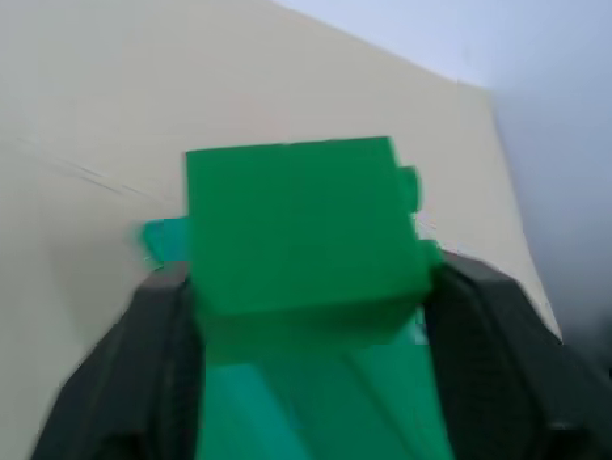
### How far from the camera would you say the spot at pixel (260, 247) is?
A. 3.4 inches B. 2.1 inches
A

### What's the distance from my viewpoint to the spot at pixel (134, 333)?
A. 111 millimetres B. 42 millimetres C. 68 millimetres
C

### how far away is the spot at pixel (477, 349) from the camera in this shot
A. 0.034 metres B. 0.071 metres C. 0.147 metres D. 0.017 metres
B

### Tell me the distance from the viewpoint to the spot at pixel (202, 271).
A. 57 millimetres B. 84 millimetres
B

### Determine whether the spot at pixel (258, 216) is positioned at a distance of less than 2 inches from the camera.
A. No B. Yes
A

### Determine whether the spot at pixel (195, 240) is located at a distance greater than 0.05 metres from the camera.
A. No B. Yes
B

